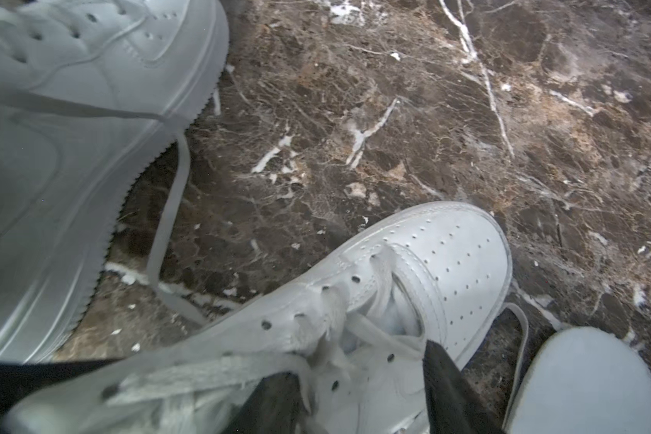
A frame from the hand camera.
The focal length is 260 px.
lateral correction for the shoe located at (x=109, y=56): 13.4 cm to the left
the shoe located at (x=109, y=56) vertical displacement from gripper boresight, wrist camera: 9.4 cm up
forward fingertip travel left to the shoe located at (x=109, y=56): 9.4 cm
